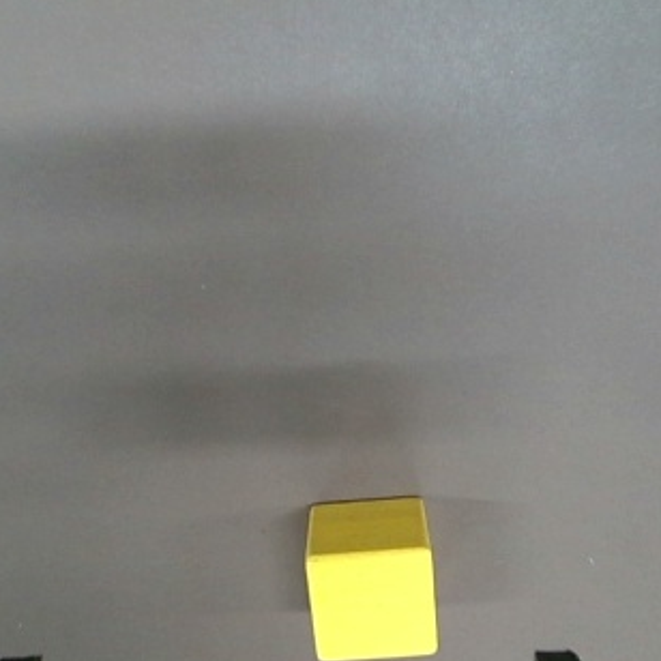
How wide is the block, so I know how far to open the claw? Roughly 0.050 m
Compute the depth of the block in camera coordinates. Roughly 0.331 m
